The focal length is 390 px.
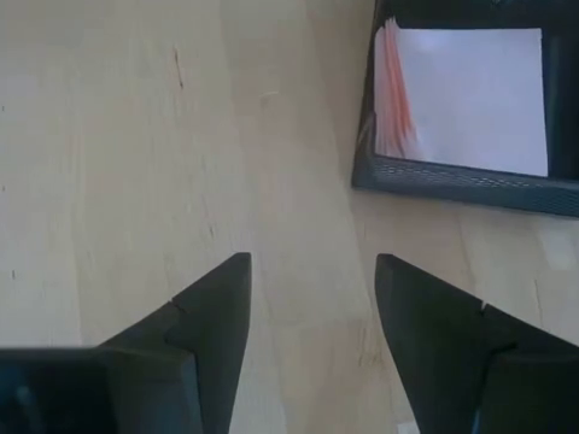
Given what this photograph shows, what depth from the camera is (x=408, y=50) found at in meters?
0.20

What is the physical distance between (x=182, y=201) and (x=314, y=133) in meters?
0.08

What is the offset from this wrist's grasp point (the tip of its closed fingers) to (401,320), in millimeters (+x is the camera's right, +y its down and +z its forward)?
(18, 5, -21)

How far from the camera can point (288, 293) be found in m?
0.19

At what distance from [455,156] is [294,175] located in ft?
0.26

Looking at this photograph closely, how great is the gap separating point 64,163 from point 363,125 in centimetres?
16.2

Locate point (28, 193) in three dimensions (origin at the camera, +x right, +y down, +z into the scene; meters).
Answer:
(-0.143, -0.013, 0.206)

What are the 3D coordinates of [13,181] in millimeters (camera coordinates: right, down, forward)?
(-152, -20, 208)

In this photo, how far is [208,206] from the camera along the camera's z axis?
0.665 ft

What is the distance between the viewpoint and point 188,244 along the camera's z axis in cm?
19.9

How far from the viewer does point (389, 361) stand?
0.595 ft

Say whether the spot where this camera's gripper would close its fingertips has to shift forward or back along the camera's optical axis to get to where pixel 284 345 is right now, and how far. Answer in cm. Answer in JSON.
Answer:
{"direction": "forward", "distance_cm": 7.6}

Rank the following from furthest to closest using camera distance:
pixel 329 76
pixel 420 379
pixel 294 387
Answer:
pixel 329 76
pixel 294 387
pixel 420 379

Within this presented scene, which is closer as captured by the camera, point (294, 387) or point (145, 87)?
point (294, 387)

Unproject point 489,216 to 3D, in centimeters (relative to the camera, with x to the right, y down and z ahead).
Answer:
(9.7, 0.0, 19.2)

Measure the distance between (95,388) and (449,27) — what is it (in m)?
0.22

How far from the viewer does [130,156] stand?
0.694ft

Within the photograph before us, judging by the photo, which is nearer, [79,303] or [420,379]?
[420,379]

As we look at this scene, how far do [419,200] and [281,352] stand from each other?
0.10 meters

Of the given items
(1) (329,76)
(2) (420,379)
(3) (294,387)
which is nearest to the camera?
(2) (420,379)

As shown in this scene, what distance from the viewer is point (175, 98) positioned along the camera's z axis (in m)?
0.22

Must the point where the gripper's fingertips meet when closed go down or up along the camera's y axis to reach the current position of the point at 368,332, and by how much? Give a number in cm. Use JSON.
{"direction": "down", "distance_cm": 3.6}

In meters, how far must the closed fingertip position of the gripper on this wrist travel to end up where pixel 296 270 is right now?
0.08

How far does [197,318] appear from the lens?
0.223 feet

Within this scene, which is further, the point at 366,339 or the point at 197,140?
the point at 197,140

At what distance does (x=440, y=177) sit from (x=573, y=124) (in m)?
0.09

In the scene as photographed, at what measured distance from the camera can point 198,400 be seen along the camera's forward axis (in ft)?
0.21
